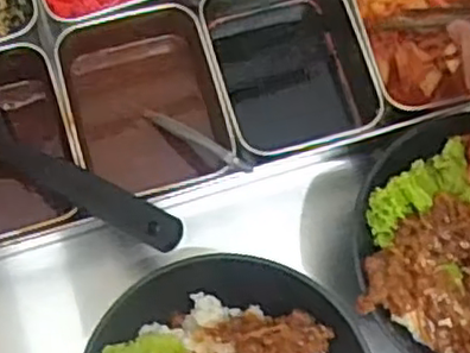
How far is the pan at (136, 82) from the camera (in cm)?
56.6
